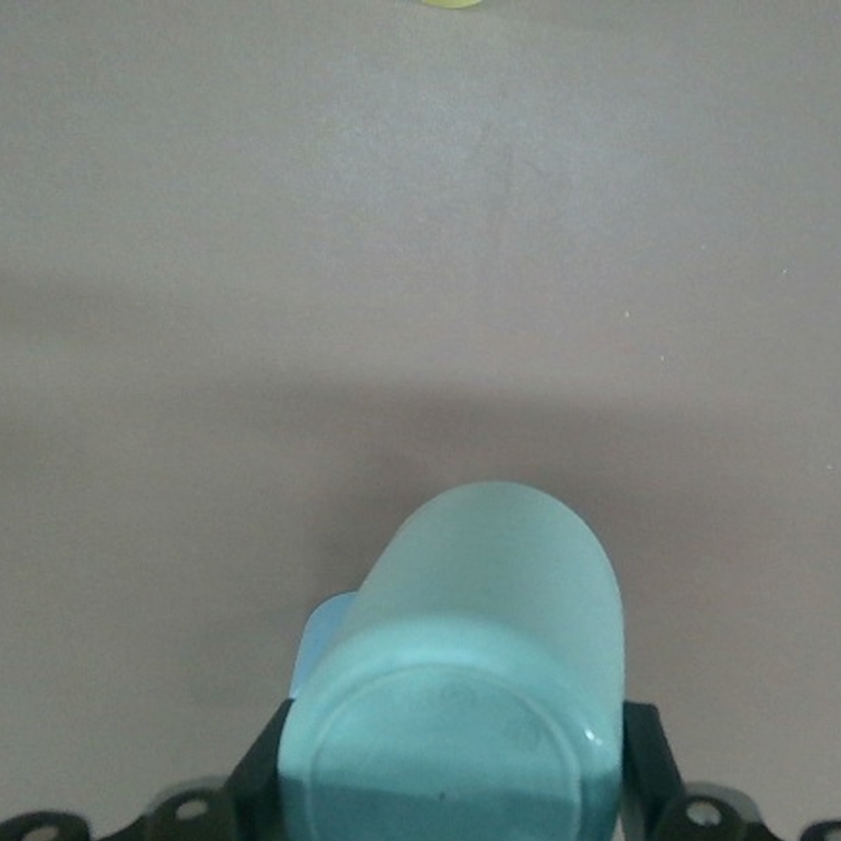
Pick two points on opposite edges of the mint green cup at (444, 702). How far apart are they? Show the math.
True size ≈ 5.3 cm
Opposite edges: (295, 699), (619, 707)
Size in pixels = √((619 − 295)² + (707 − 699)²) = 324 px
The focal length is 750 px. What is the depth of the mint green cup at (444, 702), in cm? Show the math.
Depth = focal length × true size / size in pixels = 750 × 5.3 / 324 = 12.3 cm
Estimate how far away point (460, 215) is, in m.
0.40
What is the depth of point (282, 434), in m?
0.42
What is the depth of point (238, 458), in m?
0.42
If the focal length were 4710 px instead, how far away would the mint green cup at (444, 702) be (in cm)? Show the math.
Depth = focal length × true size / size in pixels = 4710 × 5.3 / 324 = 77.0 cm
